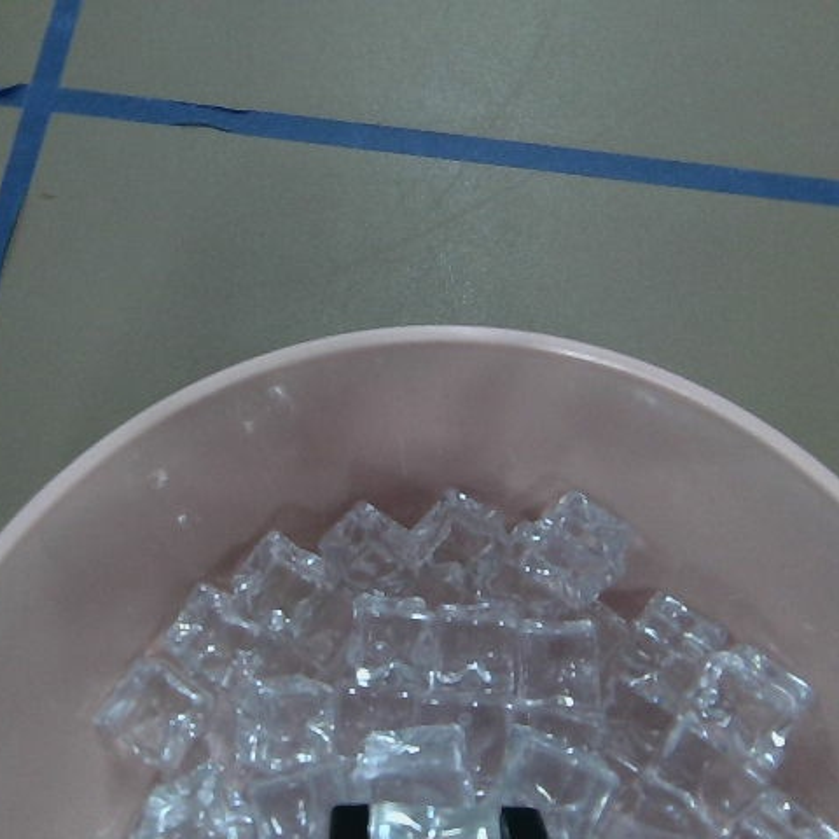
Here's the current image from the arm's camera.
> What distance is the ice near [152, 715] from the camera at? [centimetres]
Somewhere near 19.4 centimeters.
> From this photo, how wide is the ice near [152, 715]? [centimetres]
Roughly 2.3 centimeters.
